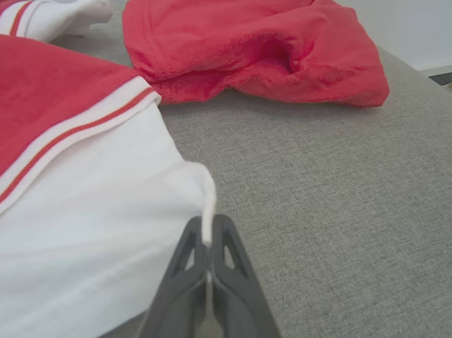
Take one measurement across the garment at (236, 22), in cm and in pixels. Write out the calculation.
True span: about 14.9 cm
Edges: (123, 20), (360, 25)
Apparent span = sqrt((360 - 123)^2 + (25 - 20)^2) = 237 px
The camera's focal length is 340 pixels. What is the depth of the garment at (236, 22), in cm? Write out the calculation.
Depth = focal length * true span / apparent span = 340 * 14.9 / 237 = 21.4 cm
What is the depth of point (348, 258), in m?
0.148
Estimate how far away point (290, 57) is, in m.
0.181
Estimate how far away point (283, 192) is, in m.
0.168
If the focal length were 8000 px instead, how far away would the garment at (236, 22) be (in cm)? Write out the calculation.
Depth = focal length * true span / apparent span = 8000 * 14.9 / 237 = 503.0 cm
